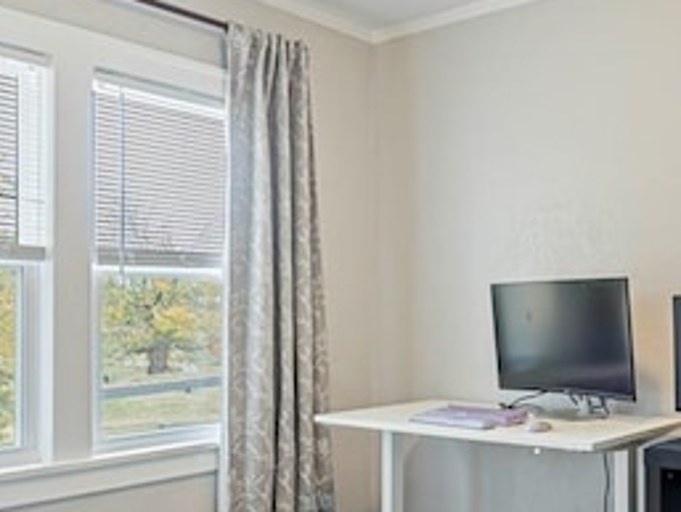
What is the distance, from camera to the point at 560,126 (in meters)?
3.50

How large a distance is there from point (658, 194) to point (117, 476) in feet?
7.50

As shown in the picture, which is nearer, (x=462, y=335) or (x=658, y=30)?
(x=658, y=30)

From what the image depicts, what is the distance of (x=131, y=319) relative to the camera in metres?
3.42

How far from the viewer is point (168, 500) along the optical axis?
11.2ft

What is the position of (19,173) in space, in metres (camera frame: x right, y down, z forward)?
(-1.06, -0.27, 3.16)

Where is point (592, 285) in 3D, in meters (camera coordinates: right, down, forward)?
(0.94, 0.11, 3.07)

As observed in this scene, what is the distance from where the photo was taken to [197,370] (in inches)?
143

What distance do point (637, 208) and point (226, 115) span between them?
1686 millimetres

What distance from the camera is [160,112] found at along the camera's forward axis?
354cm

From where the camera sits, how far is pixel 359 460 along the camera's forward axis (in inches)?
161

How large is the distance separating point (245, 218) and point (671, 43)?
181 cm

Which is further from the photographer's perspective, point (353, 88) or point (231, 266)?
point (353, 88)

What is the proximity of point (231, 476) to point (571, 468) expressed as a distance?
4.52 feet

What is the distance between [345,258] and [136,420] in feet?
3.98

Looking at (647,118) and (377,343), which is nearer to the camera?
(647,118)

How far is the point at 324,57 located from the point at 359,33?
27 cm

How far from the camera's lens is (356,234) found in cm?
414

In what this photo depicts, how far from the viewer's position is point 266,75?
12.1 ft

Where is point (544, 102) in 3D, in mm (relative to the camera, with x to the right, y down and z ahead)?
(872, -652, 3563)

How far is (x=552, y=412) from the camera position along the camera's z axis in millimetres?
3250
